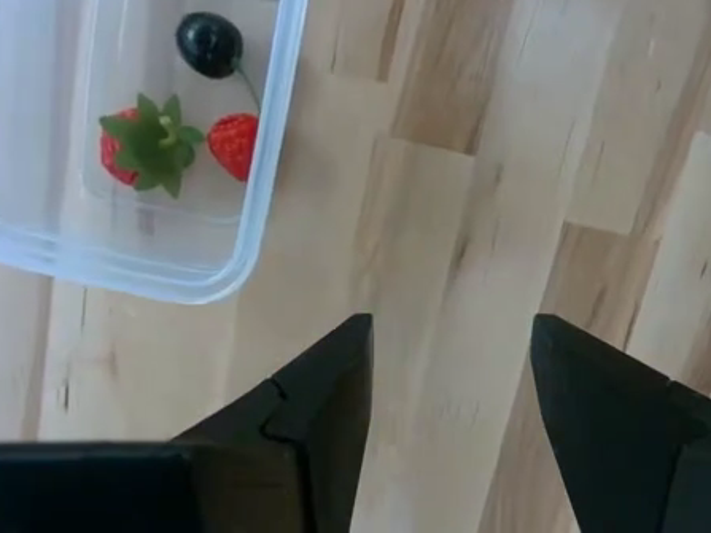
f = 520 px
How wide should I open the fingers to get around the red strawberry at (233, 132)? Measure in cm.
=> 2
